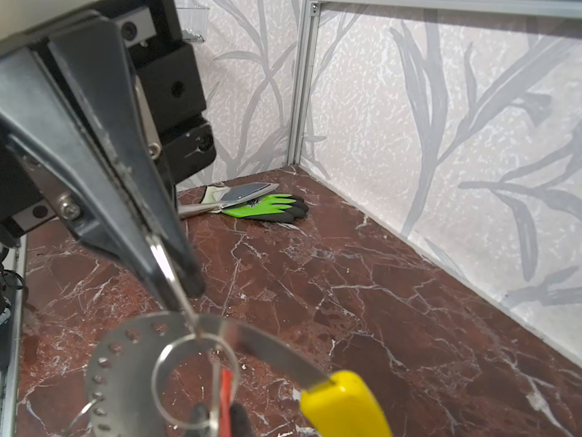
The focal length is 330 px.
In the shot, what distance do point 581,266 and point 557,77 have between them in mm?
242

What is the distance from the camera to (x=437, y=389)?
47.2 cm

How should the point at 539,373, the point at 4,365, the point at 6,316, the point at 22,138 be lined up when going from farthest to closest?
the point at 539,373, the point at 6,316, the point at 4,365, the point at 22,138

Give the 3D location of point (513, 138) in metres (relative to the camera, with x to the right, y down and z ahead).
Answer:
(0.320, -0.110, 0.589)

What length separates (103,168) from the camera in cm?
7.0

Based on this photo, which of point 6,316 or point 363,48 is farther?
point 363,48

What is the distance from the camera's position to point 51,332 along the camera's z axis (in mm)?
422

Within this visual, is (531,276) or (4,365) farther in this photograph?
(531,276)

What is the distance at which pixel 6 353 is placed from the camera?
375mm

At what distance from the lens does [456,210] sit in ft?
2.23

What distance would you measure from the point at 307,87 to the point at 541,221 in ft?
1.86

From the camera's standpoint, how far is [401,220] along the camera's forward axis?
77.5 cm

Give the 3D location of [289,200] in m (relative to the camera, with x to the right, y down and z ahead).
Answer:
(-0.011, -0.037, 0.766)

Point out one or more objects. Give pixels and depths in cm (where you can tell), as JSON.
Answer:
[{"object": "keyring", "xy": [154, 391]}, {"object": "red-orange key", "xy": [226, 400], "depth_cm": 8.2}]

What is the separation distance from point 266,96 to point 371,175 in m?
0.33

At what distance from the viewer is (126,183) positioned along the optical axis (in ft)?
0.23

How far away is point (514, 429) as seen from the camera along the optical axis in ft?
1.47

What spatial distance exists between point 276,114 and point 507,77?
0.50 meters
